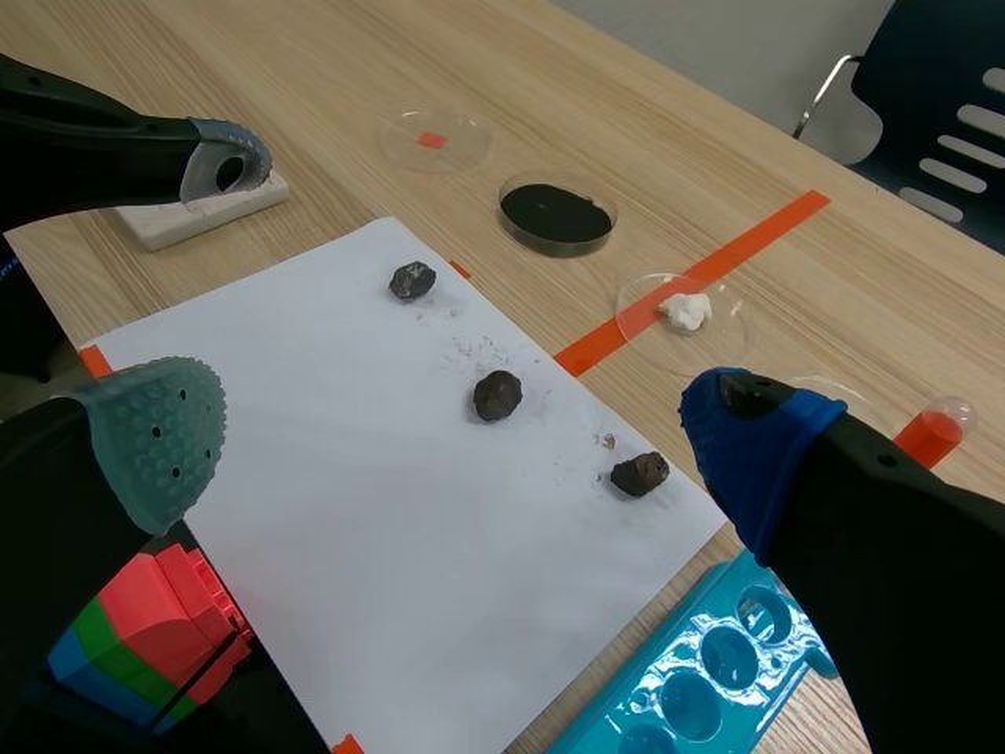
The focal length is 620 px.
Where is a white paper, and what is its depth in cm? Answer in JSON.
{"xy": [431, 564], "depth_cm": 28.5}
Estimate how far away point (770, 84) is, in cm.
113.3
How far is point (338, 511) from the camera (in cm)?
29.5
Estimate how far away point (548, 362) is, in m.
0.371
